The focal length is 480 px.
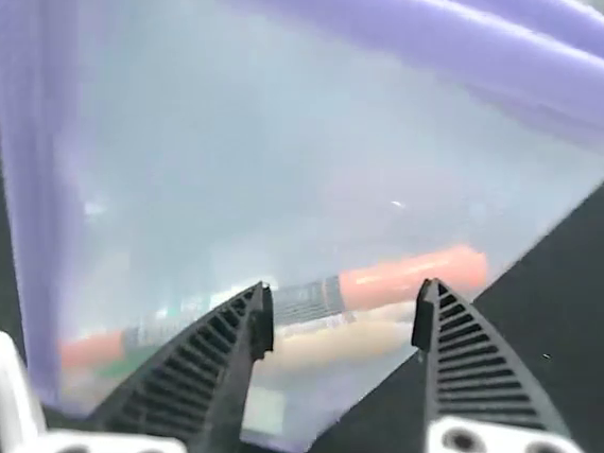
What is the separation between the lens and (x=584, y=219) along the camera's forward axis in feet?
1.322

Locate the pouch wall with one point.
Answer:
[296, 166]

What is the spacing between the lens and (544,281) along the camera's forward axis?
0.349 meters

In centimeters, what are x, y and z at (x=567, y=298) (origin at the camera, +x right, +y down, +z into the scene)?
(18.8, 5.1, 34.1)

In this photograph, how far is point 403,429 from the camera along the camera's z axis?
0.263 m

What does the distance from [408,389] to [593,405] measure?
115mm

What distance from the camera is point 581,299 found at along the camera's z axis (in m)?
0.342

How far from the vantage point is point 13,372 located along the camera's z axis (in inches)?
5.64

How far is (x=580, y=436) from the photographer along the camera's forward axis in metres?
0.273

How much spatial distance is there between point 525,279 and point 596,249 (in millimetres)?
80

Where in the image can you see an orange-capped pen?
(402,275)

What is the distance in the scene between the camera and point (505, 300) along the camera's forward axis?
33.2 cm

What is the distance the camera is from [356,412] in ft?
0.869

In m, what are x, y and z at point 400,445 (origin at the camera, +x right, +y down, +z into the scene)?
(0.052, 0.115, 0.257)
